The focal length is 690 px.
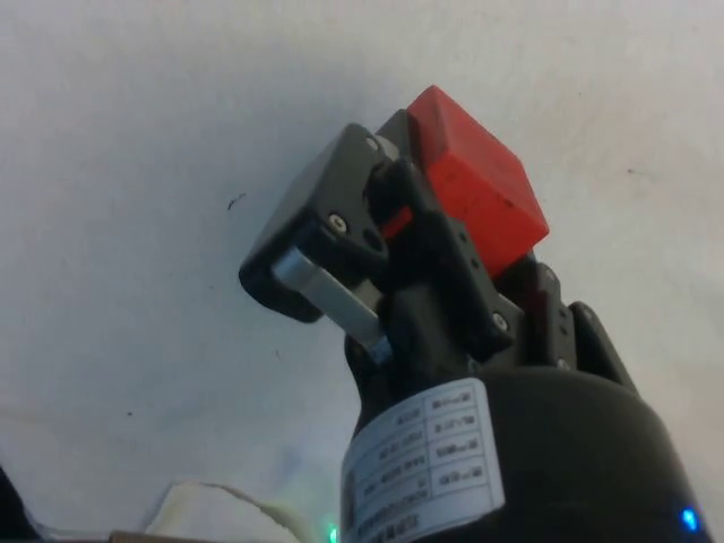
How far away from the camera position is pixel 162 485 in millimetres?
573

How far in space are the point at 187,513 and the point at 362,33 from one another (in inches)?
16.79

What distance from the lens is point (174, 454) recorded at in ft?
1.795

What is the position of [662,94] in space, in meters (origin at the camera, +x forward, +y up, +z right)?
(0.360, 0.098, 0.154)

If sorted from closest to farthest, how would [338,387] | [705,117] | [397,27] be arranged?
[397,27] → [705,117] → [338,387]

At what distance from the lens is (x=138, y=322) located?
461 mm

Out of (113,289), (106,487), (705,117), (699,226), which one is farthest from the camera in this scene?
(106,487)

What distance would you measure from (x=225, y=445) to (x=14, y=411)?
15.7 centimetres

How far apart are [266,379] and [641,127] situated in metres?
0.294

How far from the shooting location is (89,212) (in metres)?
0.406

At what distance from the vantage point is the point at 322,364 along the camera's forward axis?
485 mm

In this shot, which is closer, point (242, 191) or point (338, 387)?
point (242, 191)

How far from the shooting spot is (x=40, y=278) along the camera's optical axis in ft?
1.436

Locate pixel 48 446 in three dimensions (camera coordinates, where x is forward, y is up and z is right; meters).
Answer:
(0.543, -0.127, -0.247)

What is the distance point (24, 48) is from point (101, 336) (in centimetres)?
19.7

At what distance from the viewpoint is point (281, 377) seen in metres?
0.493

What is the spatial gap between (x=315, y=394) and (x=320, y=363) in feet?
0.105

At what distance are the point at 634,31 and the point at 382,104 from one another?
12.8 centimetres

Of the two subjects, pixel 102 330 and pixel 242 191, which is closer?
pixel 242 191

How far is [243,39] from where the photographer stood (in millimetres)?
342

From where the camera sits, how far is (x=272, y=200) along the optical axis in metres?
0.400

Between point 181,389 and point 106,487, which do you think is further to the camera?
point 106,487

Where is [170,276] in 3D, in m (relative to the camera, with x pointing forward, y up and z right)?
(0.436, 0.004, -0.123)
